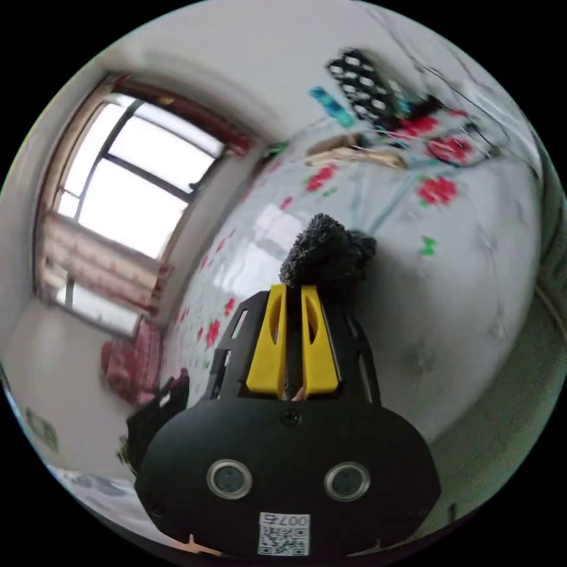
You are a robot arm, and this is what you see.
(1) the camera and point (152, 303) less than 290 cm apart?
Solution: yes
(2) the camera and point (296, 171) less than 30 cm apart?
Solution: no
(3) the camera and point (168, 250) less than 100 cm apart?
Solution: no
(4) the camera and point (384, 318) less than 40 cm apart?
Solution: yes
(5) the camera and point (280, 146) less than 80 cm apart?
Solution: no
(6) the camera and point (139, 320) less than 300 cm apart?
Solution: yes
